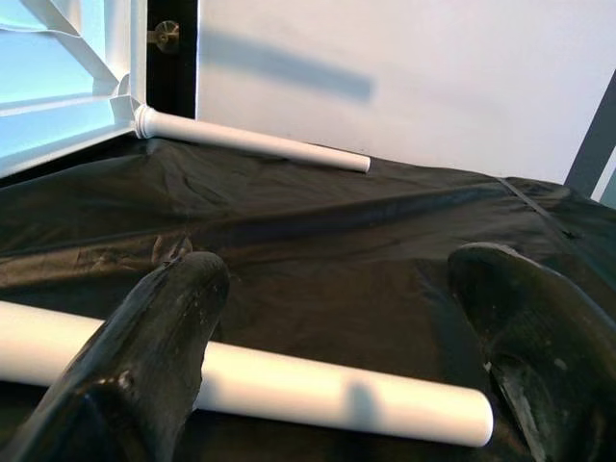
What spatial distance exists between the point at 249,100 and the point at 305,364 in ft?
2.168

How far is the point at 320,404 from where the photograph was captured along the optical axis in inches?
6.99

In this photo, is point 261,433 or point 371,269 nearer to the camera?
point 261,433

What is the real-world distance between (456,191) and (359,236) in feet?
0.858

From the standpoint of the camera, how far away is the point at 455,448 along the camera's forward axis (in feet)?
0.590

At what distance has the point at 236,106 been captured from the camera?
76.7 centimetres

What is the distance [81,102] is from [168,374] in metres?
0.489

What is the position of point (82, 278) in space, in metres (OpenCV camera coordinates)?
(-0.154, 0.038, 0.262)

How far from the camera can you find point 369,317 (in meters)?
0.265

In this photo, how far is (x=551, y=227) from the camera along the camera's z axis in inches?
19.51

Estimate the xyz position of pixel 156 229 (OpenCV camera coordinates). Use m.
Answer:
(-0.130, 0.006, 0.332)

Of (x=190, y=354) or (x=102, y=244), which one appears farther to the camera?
(x=102, y=244)

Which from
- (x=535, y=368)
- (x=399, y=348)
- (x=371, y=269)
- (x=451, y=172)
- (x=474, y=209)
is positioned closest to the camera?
(x=535, y=368)

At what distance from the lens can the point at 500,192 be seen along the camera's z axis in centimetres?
63.3

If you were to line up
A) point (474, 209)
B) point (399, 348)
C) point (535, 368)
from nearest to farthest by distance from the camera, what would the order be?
point (535, 368) → point (399, 348) → point (474, 209)

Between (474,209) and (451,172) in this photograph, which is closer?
(474,209)

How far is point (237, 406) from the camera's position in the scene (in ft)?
0.577

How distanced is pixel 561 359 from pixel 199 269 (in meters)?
0.069

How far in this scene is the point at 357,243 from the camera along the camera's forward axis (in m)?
0.375

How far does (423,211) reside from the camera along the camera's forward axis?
1.610 feet

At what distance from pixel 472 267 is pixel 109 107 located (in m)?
0.560

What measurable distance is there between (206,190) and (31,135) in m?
0.179

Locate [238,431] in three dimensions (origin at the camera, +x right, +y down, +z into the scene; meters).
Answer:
(-0.031, 0.093, 0.171)
